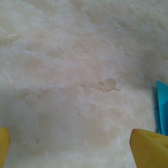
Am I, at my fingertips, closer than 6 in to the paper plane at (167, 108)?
no
